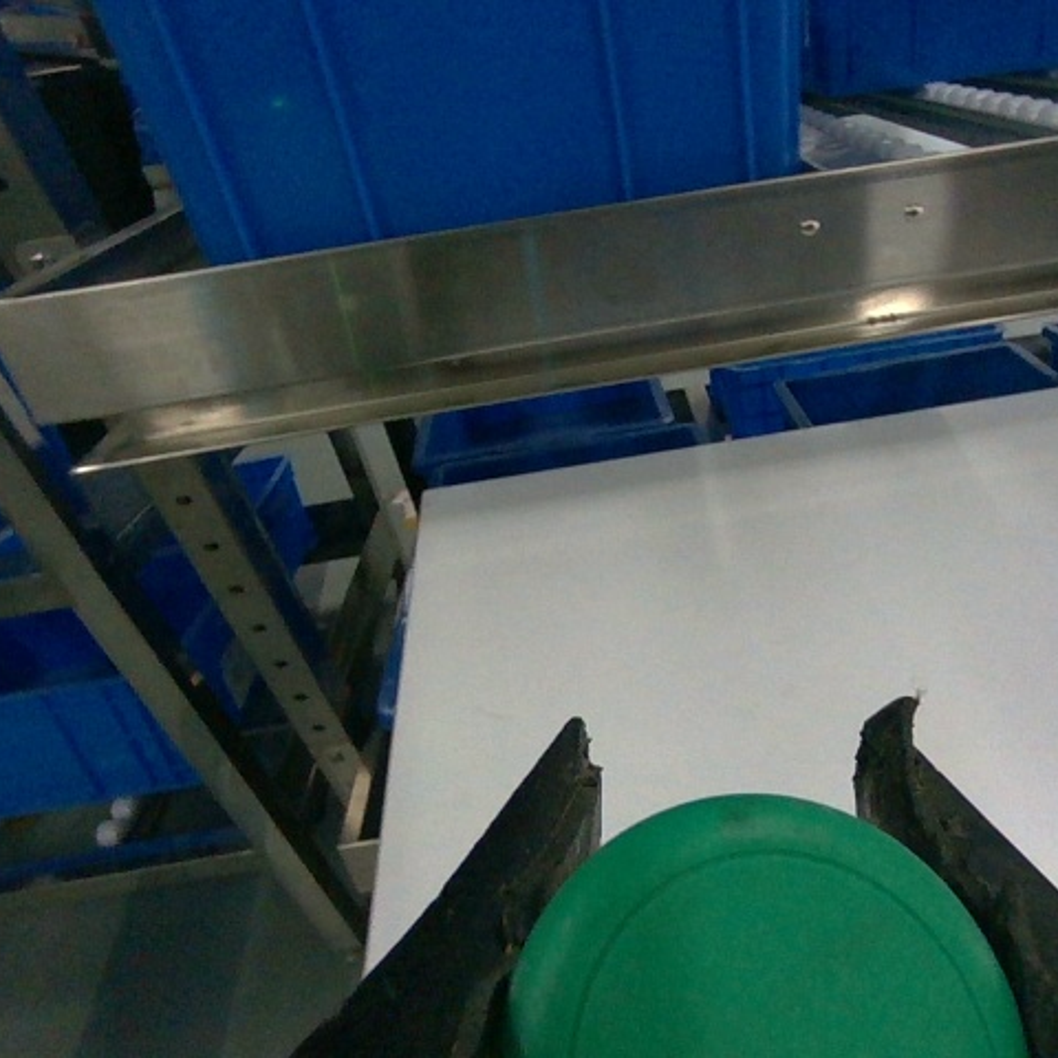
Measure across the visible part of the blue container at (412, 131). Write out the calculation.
Real size ≈ 30.9 cm
Edge pixels: (153, 131), (796, 131)
Size in pixels = 796 - 153 = 643 px
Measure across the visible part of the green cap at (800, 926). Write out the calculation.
Real size ≈ 3.3 cm
Edge pixels: (536, 926), (975, 926)
Size in pixels = 975 - 536 = 439 px
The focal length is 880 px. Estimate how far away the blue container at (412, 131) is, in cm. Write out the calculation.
Distance = focal length × real size / size in pixels = 880 × 30.9 / 643 = 42.3 cm
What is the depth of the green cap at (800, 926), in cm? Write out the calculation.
Distance = focal length × real size / size in pixels = 880 × 3.3 / 439 = 6.6 cm
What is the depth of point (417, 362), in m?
0.46
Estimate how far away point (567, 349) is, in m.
0.49
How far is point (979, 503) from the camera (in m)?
0.50
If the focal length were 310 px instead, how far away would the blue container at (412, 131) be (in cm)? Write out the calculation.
Distance = focal length × real size / size in pixels = 310 × 30.9 / 643 = 14.9 cm
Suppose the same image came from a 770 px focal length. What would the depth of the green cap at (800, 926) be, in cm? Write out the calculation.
Distance = focal length × real size / size in pixels = 770 × 3.3 / 439 = 5.8 cm
